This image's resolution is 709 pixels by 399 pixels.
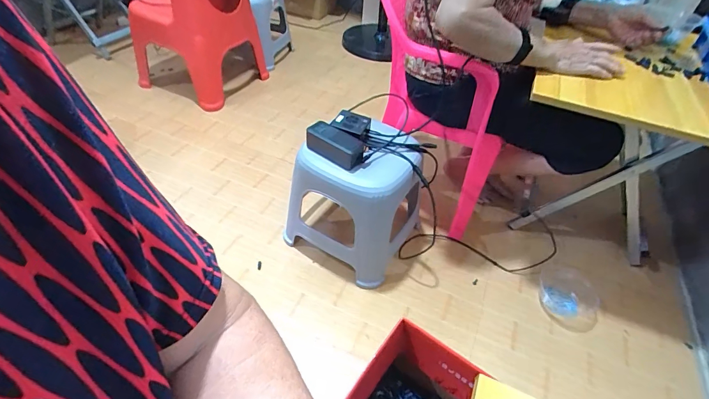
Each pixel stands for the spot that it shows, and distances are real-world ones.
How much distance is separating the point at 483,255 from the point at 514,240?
117 mm

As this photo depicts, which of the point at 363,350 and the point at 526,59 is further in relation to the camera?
the point at 363,350

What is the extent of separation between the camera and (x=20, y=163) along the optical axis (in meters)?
0.127

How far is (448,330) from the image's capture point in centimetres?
88.5

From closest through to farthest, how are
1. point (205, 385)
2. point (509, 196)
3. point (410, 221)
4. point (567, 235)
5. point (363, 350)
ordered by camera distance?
1. point (205, 385)
2. point (363, 350)
3. point (410, 221)
4. point (567, 235)
5. point (509, 196)

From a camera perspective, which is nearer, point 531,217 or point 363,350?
point 363,350

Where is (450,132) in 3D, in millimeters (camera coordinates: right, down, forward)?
(242, -168, 928)

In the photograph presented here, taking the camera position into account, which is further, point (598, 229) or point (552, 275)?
point (598, 229)

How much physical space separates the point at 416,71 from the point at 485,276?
22.52 inches

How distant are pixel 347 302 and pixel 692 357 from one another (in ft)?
2.721

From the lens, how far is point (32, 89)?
0.456 feet

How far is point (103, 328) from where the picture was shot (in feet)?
0.550

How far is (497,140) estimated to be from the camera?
2.988ft

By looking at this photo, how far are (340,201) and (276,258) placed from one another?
1.048 ft

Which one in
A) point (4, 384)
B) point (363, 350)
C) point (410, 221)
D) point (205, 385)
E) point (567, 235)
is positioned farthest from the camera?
point (567, 235)

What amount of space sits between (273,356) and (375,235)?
59.4 centimetres

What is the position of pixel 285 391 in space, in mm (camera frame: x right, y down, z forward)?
(-44, 124, 239)

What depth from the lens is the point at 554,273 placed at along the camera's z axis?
0.992 m

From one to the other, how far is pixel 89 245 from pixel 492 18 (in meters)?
0.710

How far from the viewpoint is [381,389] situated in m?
0.773

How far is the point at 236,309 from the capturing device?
0.867ft

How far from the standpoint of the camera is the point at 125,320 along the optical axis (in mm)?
174

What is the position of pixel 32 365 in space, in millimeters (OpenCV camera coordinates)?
(-128, 66, 147)
